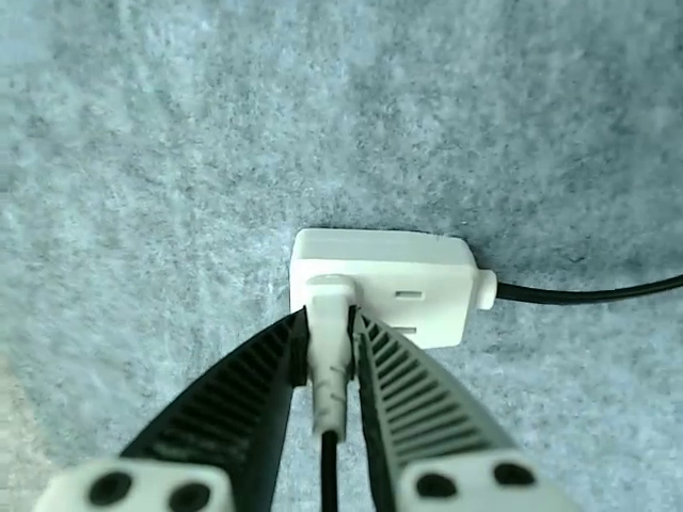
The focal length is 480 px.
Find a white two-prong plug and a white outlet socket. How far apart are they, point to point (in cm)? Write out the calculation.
White two-prong plug: at (332, 363), depth ≈ 11.7 cm
White outlet socket: at (422, 272), depth ≈ 12.9 cm
Offset across the image ≈ 3.2 cm
Depth offset = 12.9 - 11.7 = 1.2 cm
Distance = √(offset across the image² + depth offset²) = √(3.2² + 1.2²) = 3.4 cm
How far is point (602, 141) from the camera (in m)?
0.127
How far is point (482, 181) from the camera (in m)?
0.133
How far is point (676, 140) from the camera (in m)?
0.127
